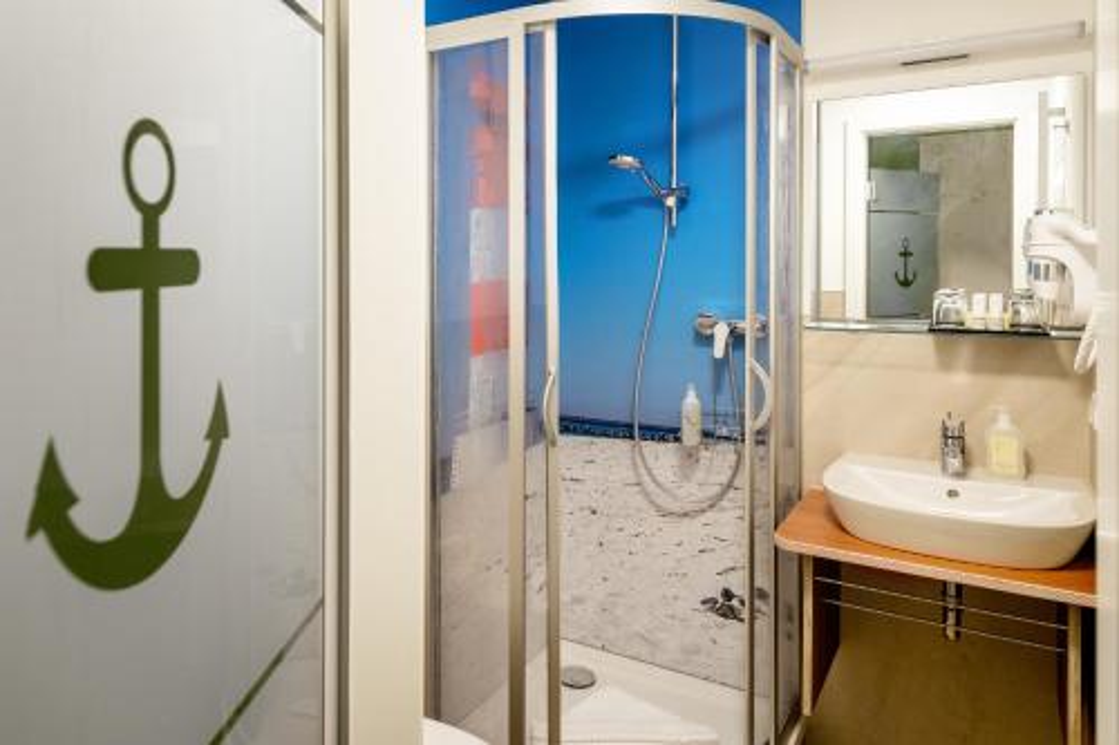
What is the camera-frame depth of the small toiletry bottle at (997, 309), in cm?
205.9
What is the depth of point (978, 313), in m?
2.080
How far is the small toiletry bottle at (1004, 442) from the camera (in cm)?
201.0
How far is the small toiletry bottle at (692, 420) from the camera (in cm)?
247.3
